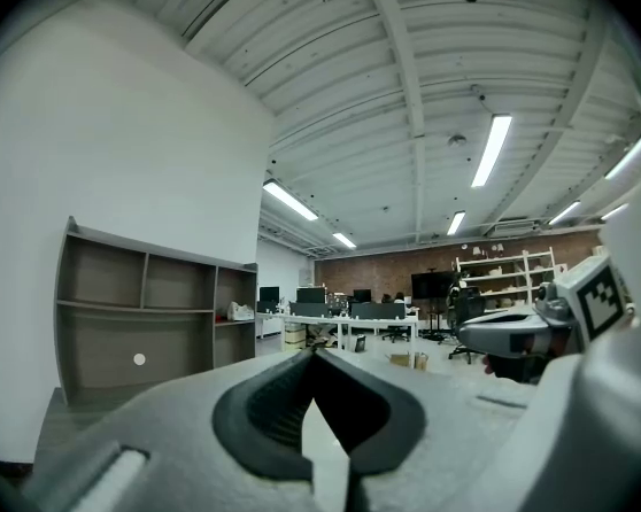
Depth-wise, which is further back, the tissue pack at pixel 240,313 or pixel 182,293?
tissue pack at pixel 240,313
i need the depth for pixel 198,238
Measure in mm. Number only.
781
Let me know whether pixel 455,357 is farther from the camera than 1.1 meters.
yes
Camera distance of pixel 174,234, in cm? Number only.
66.9
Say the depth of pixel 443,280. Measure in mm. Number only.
4250
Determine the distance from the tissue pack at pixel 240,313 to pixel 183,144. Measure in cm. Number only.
98.5
